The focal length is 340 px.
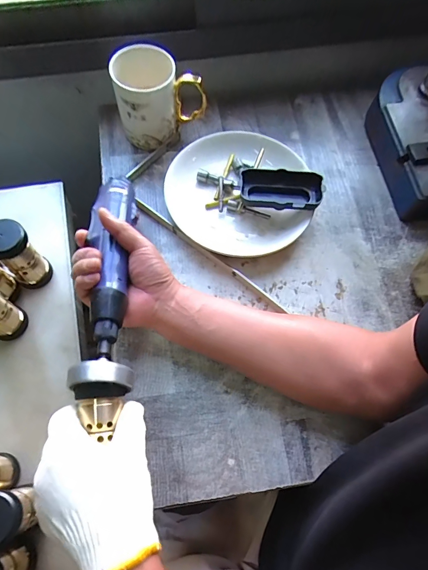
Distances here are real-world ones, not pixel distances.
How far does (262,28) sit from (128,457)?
1.944 ft

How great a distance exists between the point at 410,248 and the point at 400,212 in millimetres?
60

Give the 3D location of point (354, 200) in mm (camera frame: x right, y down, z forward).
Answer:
(208, -116, 533)

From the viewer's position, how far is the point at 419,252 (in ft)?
1.63

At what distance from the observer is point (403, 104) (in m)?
0.56

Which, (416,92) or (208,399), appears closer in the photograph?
(208,399)

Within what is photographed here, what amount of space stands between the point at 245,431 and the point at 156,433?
103mm

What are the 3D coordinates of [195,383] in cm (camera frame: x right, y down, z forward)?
(-2.3, 12.4, 39.2)

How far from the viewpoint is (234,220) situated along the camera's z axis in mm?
495

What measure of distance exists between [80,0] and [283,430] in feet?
1.93

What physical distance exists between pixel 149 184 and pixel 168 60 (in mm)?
151

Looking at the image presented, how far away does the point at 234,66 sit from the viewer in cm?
58.3

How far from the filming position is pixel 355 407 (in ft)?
1.09

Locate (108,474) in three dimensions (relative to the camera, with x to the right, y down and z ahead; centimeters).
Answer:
(-8.7, 15.7, 25.1)

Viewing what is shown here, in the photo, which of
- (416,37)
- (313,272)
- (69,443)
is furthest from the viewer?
(416,37)

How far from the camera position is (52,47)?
50.7 cm

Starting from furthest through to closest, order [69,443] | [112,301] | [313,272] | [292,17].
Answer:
[292,17]
[313,272]
[112,301]
[69,443]

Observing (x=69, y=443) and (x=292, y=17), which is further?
(x=292, y=17)

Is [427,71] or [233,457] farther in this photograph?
[427,71]

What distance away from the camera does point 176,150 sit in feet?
1.82

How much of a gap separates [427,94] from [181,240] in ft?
1.41

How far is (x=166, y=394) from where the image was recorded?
1.263 ft

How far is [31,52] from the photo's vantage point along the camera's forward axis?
50.9 cm
